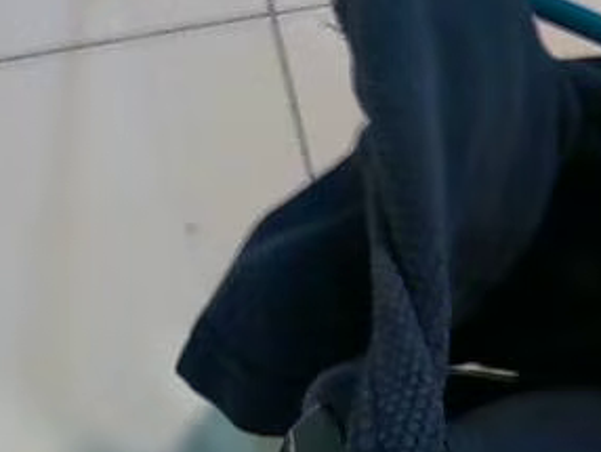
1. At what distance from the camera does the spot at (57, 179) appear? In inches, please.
From the lens, the spot at (57, 179) is about 26.1 in away.
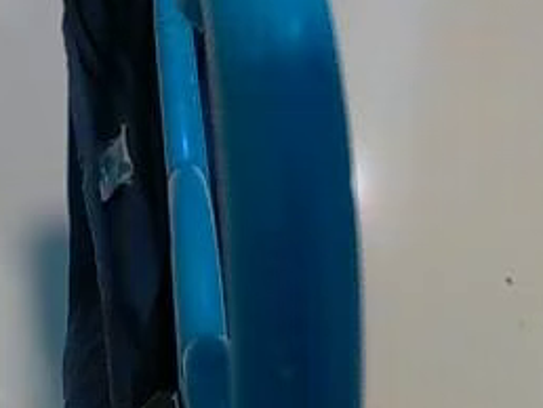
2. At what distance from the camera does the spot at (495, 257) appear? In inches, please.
From the lens, the spot at (495, 257) is about 27.5 in away.
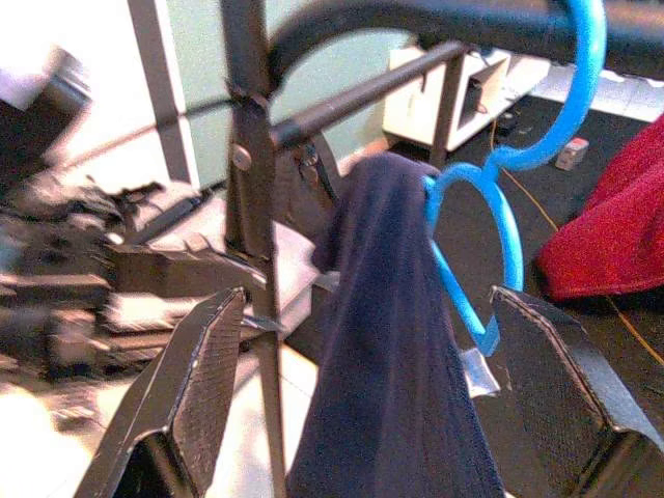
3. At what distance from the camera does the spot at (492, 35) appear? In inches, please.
From the lens, the spot at (492, 35) is about 5.1 in away.
